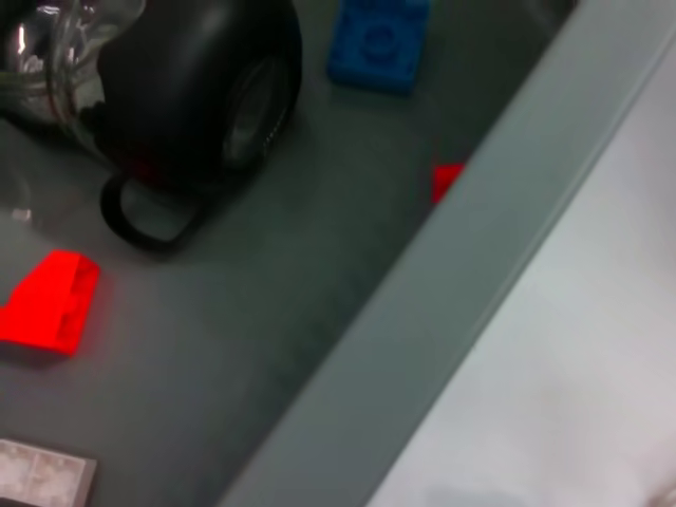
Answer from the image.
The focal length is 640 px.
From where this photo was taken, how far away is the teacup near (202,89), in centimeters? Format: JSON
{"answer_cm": 17.6}
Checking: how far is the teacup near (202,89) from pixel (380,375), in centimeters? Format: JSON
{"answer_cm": 13.4}
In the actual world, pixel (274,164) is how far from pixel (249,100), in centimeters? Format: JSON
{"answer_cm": 4.6}
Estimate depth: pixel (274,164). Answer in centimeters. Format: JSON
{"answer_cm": 23.9}
